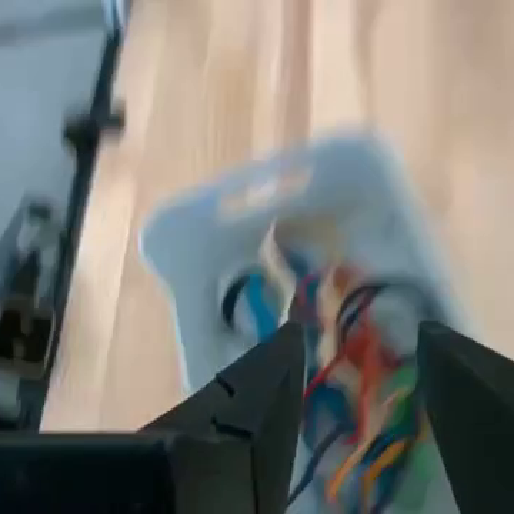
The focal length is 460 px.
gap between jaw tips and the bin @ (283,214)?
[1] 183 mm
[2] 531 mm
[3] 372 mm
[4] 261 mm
[1] 183 mm
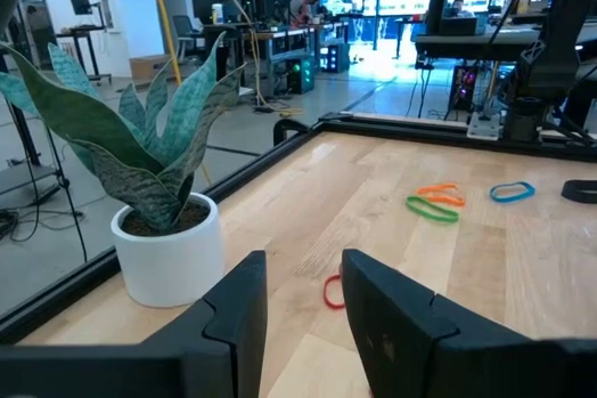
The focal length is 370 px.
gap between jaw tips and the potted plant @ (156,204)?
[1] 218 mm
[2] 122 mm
[1] 218 mm
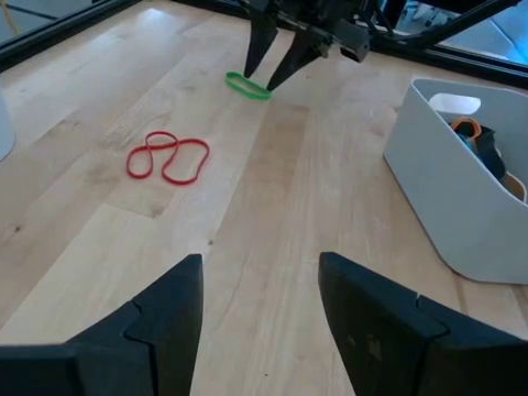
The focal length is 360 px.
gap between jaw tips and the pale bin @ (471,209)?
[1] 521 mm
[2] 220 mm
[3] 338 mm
[2] 220 mm
